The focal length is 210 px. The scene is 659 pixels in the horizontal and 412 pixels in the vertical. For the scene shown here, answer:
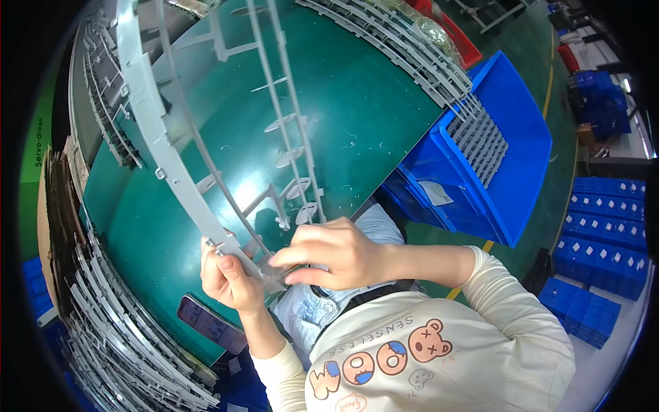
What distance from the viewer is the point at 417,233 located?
136.9 cm

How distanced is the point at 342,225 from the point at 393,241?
0.25m

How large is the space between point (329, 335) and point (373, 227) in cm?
23.3

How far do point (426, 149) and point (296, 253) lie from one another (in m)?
0.43

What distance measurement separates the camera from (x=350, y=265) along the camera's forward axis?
7.45 inches

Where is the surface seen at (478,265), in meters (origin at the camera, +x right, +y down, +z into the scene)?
(0.215, 0.086, 0.271)

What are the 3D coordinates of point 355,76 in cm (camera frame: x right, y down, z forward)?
(2.7, -25.4, 33.8)

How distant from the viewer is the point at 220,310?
337mm

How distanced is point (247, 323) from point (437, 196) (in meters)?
0.62

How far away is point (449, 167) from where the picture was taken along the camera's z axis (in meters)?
0.44

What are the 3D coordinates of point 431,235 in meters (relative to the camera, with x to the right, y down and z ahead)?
(0.652, 0.178, 1.413)

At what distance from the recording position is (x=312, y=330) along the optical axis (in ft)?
1.01

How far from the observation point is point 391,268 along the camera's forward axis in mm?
237

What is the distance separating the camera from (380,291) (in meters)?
0.32

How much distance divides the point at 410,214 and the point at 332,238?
0.83 meters

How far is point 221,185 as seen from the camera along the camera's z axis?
0.15 meters

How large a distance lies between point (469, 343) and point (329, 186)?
307mm

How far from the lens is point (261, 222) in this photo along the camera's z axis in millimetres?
340
